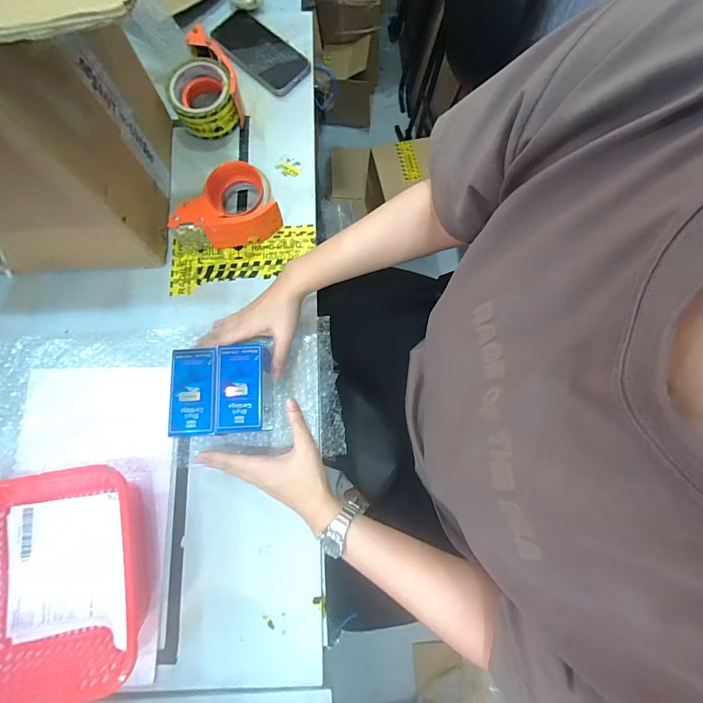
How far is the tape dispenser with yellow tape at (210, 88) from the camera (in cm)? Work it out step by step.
Edges: (186, 33), (233, 131)
Actual span ≈ 16.6 cm
Span in pixels = √((233 − 186)² + (131 − 33)²) = 109 px
Focal length ≈ 360 px
Depth = focal length × actual span / span in pixels = 360 × 16.6 / 109 = 54.8 cm
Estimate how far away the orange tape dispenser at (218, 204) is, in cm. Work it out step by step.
Edges: (168, 220), (282, 220)
Actual span ≈ 16.2 cm
Span in pixels = 282 − 168 = 114 px
Depth = focal length × actual span / span in pixels = 360 × 16.2 / 114 = 51.2 cm
